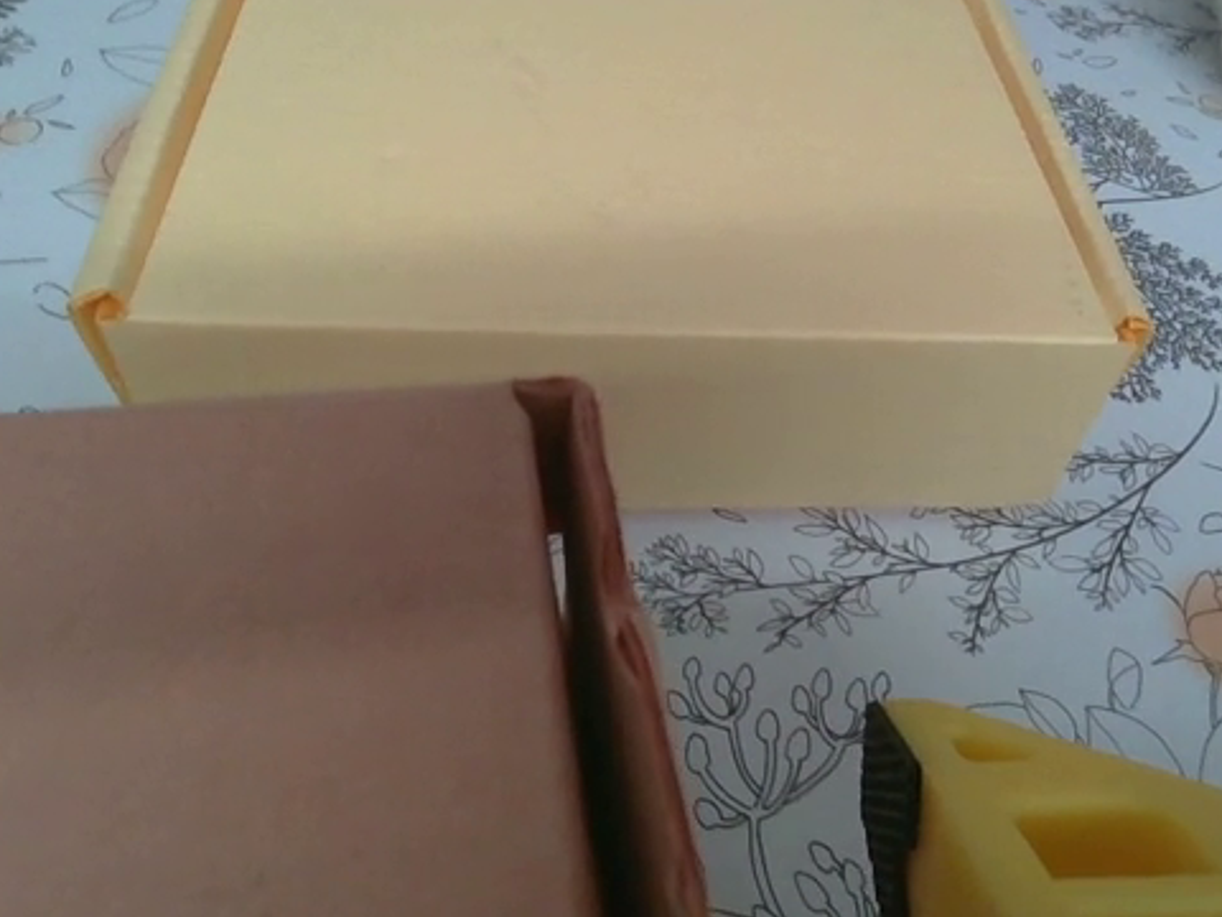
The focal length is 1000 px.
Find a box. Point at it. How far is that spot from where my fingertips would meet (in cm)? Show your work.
Where the fingertips would meet: pixel (715, 750), depth: about 9.3 cm
Box: pixel (777, 205), depth: about 15.7 cm
Forward = object depth - fingertip depth = 15.7 - 9.3 = 6.4 cm
Right of the fingertips: about 1.1 cm
Down from the fingertips: about -6.2 cm
Total distance = sqrt(forward^2 + right^2 + down^2) = sqrt(6.4^2 + 1.1^2 + (-6.2)^2) = 9.0 cm
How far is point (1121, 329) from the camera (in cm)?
14.9
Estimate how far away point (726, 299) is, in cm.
14.3
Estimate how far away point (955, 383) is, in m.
0.150
